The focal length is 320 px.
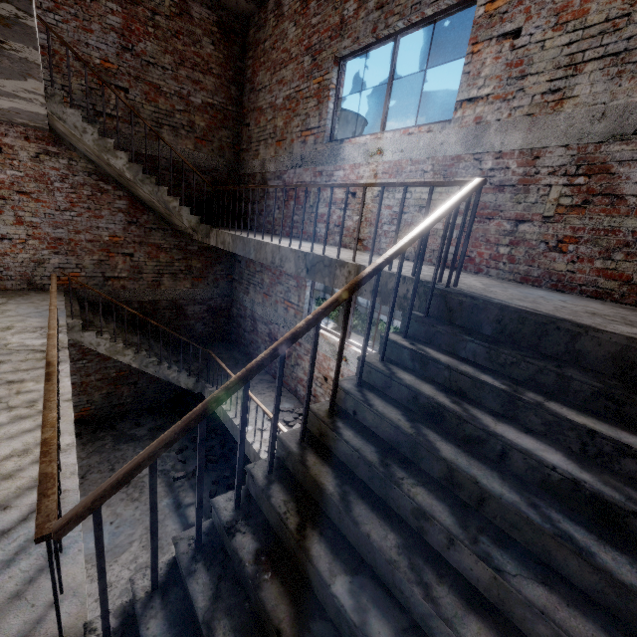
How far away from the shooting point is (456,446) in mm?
1610

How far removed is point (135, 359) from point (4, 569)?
4.85 metres

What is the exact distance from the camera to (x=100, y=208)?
7.16 m

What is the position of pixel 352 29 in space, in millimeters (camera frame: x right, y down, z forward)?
(559, -4709, 5188)

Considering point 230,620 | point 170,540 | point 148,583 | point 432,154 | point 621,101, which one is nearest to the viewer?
point 230,620

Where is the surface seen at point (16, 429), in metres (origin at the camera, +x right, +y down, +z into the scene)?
(-2.75, 1.01, 2.90)

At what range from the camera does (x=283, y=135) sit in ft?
22.8

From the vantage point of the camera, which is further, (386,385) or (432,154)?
(432,154)

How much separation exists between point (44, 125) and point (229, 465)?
303 inches

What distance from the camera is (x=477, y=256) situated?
12.8 feet

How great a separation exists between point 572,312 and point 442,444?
134 centimetres

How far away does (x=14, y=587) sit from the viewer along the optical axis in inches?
69.4

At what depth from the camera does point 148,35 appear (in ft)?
22.3

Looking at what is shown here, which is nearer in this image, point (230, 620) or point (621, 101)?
point (230, 620)

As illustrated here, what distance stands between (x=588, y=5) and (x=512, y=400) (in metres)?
3.85

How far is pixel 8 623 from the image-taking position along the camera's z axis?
1.62 m

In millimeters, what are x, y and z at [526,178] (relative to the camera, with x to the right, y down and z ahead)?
(2233, -1505, 3428)

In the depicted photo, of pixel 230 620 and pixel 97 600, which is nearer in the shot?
pixel 230 620

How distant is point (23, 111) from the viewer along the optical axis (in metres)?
4.89

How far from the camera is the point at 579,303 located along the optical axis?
2.60 metres

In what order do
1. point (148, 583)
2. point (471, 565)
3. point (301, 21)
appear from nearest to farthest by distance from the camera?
point (471, 565) < point (148, 583) < point (301, 21)

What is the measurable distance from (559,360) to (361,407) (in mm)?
1132

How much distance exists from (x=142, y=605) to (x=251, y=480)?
70cm
